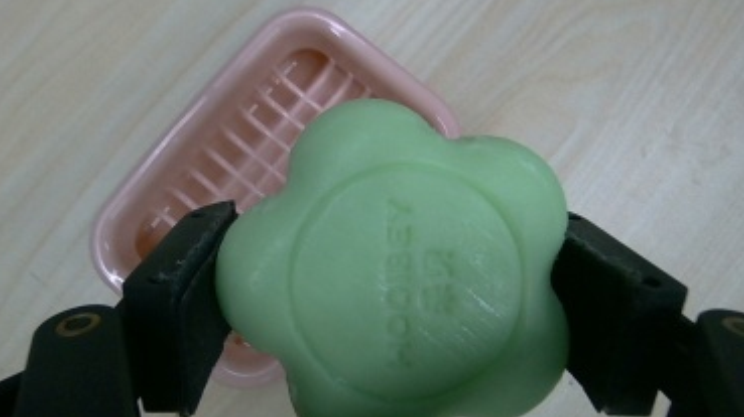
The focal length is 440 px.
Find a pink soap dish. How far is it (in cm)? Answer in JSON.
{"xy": [307, 67], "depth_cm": 17.0}
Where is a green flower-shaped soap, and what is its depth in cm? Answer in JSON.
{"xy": [384, 268], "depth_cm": 7.0}
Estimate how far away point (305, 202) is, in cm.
7.2
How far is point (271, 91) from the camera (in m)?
0.17
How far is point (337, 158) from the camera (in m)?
0.07
